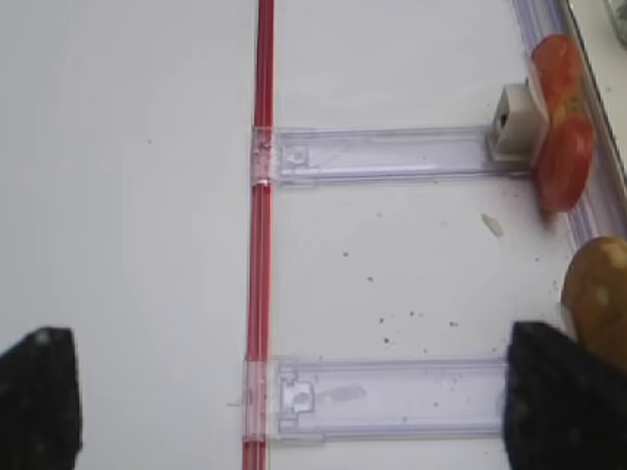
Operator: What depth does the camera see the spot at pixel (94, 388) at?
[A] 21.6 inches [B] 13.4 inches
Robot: B
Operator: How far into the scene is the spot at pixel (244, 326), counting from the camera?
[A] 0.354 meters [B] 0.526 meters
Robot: A
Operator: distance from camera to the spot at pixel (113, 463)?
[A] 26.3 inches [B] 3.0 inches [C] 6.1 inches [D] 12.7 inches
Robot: D
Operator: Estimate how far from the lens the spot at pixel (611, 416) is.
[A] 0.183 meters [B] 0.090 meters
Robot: B
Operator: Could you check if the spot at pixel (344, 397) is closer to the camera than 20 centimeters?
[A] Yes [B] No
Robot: B
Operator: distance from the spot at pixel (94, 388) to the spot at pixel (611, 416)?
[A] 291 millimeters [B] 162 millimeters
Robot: A
